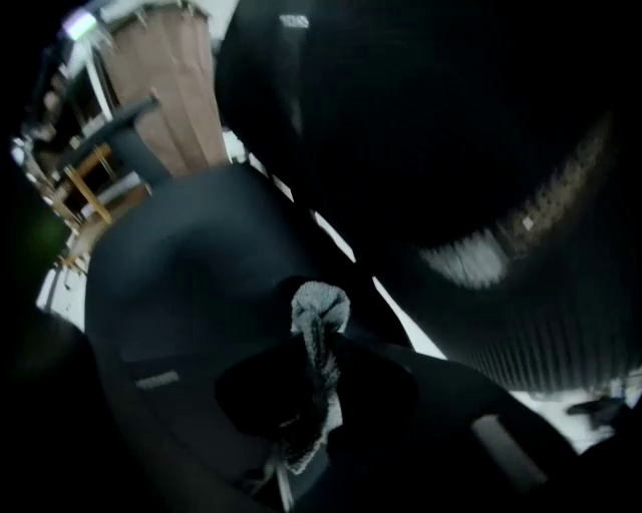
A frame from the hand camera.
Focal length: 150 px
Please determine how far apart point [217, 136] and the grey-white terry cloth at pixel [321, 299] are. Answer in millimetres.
Around 869 mm, point to point.
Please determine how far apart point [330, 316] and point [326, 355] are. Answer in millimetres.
Around 29 mm, point to point.
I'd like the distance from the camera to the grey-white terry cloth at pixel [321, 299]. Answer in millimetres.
About 115 mm.
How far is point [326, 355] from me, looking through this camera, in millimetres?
100 mm or so.
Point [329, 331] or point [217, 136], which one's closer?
Point [329, 331] is closest.
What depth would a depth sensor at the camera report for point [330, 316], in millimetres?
Point [330, 316] sits about 111 mm away.
